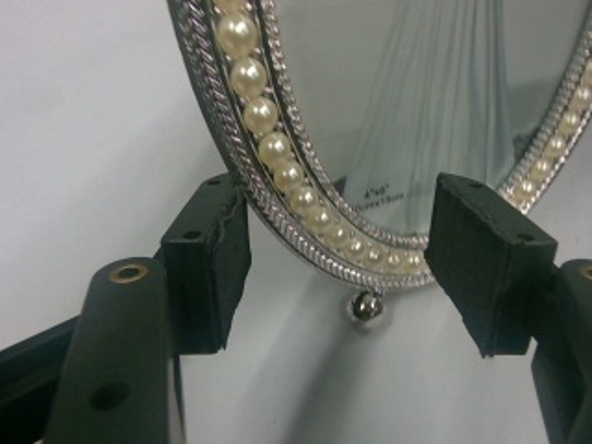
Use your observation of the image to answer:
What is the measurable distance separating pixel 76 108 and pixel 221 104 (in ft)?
0.47

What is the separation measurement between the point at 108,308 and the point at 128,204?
100 millimetres

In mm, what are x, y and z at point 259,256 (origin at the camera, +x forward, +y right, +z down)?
(146, -13, 12)

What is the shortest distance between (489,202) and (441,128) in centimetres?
3.8

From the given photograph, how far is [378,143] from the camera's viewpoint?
0.10 meters

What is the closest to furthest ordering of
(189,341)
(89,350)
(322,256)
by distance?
(89,350)
(189,341)
(322,256)

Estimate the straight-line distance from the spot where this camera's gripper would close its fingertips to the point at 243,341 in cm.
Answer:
5.4

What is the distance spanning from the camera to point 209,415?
11.5 centimetres

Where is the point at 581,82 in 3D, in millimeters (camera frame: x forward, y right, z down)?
(128, 95, -46)

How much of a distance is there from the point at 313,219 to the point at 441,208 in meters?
0.03

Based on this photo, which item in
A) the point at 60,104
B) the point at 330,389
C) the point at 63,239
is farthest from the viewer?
the point at 60,104

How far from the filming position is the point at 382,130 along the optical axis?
10.3 cm

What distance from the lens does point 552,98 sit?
12.9cm

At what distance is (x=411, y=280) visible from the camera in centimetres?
12.2

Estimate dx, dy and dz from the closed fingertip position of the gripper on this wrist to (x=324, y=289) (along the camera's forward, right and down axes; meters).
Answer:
(0.032, 0.000, 0.028)

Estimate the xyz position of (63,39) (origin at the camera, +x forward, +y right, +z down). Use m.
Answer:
(0.220, -0.124, -0.097)

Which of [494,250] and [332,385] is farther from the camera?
[332,385]

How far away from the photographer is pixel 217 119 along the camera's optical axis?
0.08 m

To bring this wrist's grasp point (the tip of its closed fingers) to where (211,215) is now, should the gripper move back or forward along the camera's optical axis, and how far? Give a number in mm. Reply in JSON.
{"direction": "back", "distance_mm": 26}

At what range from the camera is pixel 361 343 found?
128mm

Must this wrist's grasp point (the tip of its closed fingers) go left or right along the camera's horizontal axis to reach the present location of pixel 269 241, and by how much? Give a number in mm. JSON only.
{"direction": "left", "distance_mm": 20}

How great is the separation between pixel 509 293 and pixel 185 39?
3.01 inches

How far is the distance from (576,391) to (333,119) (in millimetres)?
70

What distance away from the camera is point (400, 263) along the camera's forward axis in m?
0.11

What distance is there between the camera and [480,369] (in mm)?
124

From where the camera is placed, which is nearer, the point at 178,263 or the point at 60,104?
the point at 178,263

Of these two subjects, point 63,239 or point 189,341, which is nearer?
point 189,341
